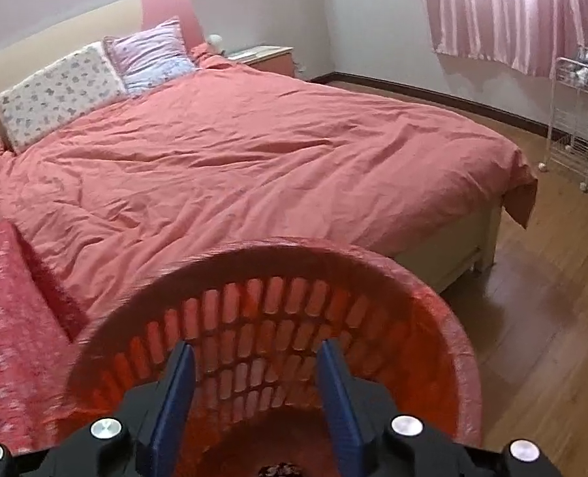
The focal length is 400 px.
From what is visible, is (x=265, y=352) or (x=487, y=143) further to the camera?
(x=487, y=143)

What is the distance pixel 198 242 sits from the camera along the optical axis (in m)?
0.75

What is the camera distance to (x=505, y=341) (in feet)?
3.29

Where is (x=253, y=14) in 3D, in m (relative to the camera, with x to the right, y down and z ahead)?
(-0.246, -1.541, 2.448)

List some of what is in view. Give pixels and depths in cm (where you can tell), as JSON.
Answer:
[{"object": "salmon duvet", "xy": [259, 167], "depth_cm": 100.2}, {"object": "orange slatted basket", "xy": [448, 349], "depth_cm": 21.8}, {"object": "white wire rack", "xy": [579, 121]}]

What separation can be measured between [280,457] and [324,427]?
0.06 m

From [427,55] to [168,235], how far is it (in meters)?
2.23

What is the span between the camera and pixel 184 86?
5.943 feet

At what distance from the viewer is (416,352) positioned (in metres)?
0.26

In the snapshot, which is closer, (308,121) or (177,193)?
(177,193)

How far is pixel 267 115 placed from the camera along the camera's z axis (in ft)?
4.28

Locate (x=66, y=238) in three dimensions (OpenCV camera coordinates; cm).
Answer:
(-52.8, -0.4, 83.7)

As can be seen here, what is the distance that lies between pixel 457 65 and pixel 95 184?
2145mm

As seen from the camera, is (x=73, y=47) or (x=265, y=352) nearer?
(x=265, y=352)

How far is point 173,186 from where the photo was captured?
3.252ft

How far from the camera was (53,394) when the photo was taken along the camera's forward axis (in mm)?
224

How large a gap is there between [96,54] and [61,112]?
0.38 metres

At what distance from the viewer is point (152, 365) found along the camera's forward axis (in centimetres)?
31.6
